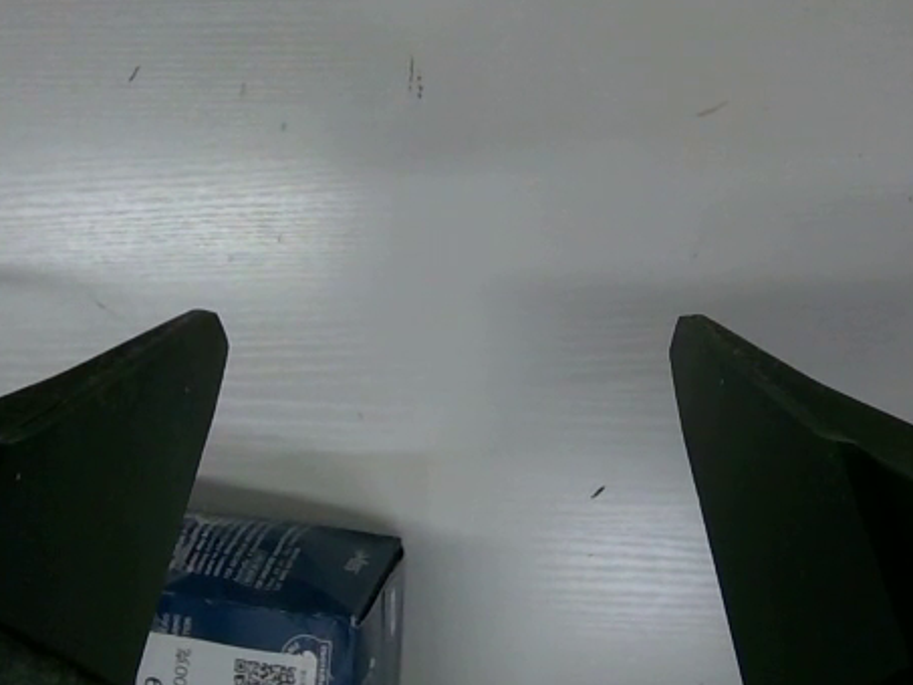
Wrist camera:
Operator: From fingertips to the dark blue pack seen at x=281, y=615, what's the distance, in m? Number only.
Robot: 0.160
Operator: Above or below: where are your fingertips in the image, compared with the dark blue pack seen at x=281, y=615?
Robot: above
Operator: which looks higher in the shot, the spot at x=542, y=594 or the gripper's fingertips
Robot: the gripper's fingertips
